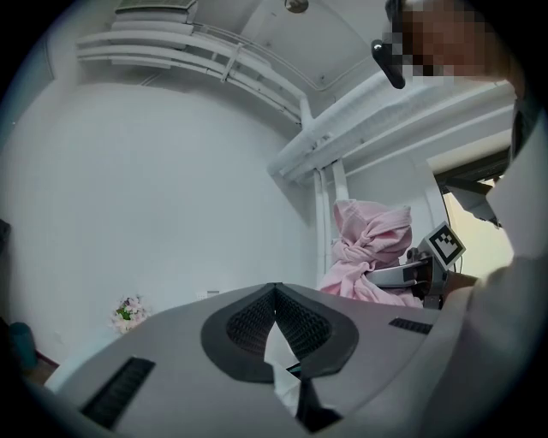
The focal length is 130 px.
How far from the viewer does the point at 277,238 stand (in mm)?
1089

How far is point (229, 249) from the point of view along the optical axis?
0.839m

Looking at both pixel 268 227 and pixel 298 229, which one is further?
pixel 298 229

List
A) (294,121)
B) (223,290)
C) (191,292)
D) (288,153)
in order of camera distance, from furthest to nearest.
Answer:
(294,121)
(288,153)
(223,290)
(191,292)

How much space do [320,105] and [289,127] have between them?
496 millimetres

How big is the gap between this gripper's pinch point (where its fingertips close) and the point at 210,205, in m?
0.855

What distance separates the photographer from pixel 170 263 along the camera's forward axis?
613mm

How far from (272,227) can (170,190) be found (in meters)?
0.797

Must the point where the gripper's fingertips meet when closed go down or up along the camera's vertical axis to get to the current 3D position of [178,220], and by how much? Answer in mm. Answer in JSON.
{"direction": "up", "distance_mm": 51}

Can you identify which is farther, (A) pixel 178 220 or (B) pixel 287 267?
(B) pixel 287 267

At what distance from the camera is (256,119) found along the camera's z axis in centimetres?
121.2

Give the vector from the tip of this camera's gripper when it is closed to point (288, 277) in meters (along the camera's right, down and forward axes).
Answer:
(0.109, 0.455, 0.965)

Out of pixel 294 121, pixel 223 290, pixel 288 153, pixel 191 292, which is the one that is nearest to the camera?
pixel 191 292

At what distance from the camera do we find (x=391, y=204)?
76.2cm

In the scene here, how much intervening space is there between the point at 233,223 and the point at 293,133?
1.438 meters

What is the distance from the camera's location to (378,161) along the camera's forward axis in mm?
838

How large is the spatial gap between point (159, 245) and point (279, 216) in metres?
0.913

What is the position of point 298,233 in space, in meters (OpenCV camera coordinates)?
(0.221, 0.137, 1.234)

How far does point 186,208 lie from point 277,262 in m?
0.792

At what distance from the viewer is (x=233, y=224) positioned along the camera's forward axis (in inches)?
35.06

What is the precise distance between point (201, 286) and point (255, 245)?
46.6 centimetres

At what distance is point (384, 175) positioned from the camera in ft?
2.672

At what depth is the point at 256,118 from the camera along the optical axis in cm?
121.6

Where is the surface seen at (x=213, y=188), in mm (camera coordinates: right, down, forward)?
(-440, -223, 853)

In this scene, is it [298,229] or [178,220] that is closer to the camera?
[178,220]

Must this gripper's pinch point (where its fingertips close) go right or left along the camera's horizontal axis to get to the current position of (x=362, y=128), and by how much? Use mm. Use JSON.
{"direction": "right", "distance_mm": 545}

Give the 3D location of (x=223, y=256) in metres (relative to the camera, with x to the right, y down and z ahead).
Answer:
(-0.344, 0.243, 0.810)
